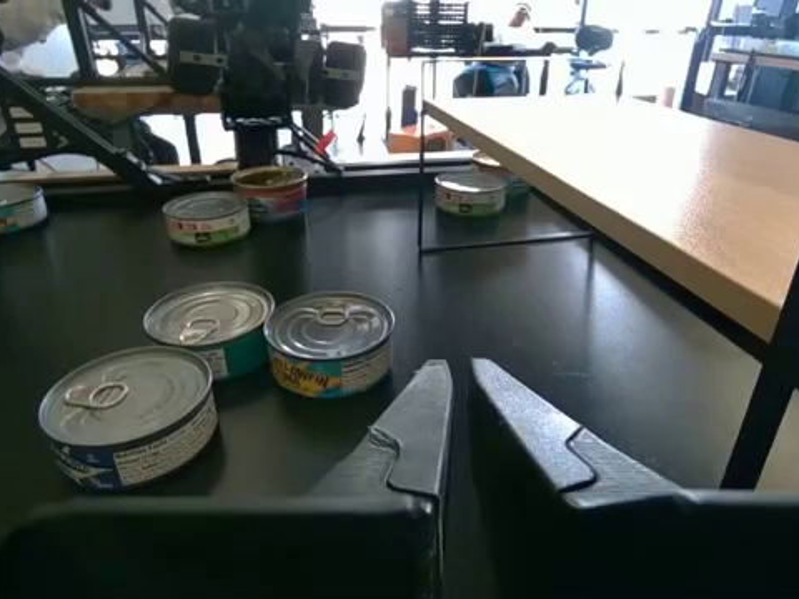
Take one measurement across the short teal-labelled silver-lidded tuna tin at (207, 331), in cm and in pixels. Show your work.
Real size: about 7.0 cm
Opposite edges: (147, 331), (262, 331)
Apparent size = 262 - 147 = 115 px
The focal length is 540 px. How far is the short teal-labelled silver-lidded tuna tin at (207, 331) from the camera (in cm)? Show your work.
Distance from the camera = focal length * real size / apparent size = 540 * 7.0 / 115 = 32.9 cm
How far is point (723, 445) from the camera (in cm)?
30.2
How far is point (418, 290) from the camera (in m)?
0.47
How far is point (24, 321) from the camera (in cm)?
41.7
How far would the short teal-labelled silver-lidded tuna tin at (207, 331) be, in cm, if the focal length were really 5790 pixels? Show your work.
Distance from the camera = focal length * real size / apparent size = 5790 * 7.0 / 115 = 352.4 cm
